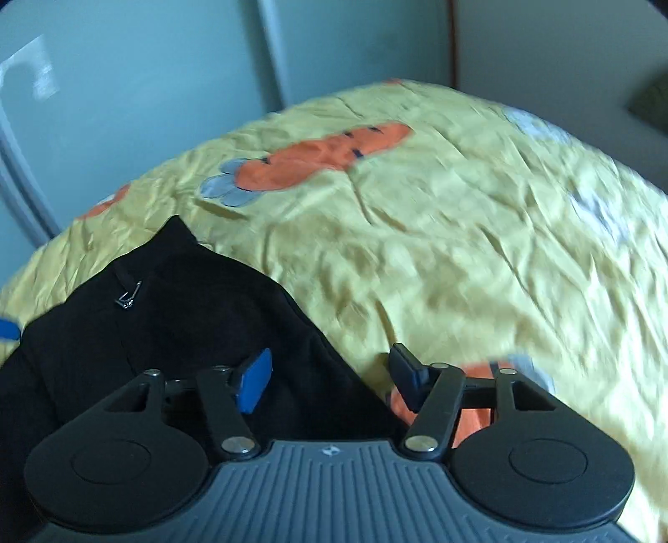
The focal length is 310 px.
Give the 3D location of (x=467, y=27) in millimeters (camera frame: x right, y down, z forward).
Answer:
(547, -1018, 856)

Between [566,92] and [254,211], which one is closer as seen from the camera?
[254,211]

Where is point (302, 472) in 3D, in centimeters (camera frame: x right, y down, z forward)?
(-0.5, 3.3, 4.6)

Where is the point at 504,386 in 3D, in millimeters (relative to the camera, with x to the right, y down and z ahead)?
(51, 31, 78)

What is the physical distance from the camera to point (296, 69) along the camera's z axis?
0.698m

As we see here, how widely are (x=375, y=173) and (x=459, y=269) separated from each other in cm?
9.9

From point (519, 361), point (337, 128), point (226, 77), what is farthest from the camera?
point (226, 77)

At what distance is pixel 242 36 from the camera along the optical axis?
0.586 metres

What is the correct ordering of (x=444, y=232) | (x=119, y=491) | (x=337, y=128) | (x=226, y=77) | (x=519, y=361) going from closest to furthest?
1. (x=119, y=491)
2. (x=519, y=361)
3. (x=444, y=232)
4. (x=337, y=128)
5. (x=226, y=77)

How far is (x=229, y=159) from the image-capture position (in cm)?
25.6

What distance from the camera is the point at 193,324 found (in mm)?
130

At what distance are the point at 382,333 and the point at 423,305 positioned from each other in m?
0.024

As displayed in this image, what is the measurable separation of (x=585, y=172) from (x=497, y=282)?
0.613 feet

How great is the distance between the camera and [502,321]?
12.6 cm

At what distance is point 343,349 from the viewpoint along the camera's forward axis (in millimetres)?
127

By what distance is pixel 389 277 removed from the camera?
15.1cm

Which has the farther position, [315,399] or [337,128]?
[337,128]

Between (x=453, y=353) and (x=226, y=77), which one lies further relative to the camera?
(x=226, y=77)

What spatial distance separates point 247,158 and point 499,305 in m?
0.228

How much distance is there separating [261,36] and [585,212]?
81.8cm

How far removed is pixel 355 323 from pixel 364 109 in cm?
26.2

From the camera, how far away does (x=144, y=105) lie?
1.828ft

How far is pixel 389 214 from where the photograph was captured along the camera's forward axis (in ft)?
0.594
